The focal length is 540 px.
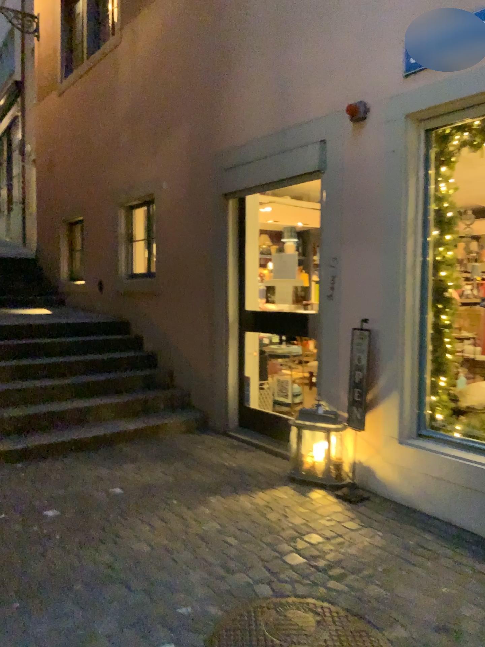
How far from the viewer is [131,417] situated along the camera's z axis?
4836mm

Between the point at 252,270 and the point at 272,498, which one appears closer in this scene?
the point at 272,498

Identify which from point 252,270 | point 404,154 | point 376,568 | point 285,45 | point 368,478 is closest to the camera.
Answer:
point 376,568

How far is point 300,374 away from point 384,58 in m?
2.35

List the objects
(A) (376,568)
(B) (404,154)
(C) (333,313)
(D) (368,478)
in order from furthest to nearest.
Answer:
(C) (333,313) → (D) (368,478) → (B) (404,154) → (A) (376,568)

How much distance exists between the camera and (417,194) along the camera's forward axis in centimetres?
336

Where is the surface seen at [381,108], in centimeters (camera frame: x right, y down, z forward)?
(89, -133, 345)

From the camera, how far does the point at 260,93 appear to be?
440 centimetres

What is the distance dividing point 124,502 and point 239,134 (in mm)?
3100

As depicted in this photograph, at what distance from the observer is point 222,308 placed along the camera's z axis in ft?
15.9

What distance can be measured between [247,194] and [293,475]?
227cm

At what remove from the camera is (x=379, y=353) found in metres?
3.52

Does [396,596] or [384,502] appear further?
[384,502]

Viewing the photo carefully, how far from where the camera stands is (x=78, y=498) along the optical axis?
3.34m

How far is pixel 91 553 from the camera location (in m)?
2.64

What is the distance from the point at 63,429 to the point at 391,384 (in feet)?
8.68

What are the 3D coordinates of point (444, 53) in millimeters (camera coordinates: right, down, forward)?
(1157, -1499, 3074)

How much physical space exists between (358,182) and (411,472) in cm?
191

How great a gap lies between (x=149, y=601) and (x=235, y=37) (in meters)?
4.34

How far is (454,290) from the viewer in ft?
11.4

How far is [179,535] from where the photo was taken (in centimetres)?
286

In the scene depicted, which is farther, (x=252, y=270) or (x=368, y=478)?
(x=252, y=270)

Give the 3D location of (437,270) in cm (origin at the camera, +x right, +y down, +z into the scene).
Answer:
(125, -29, 344)
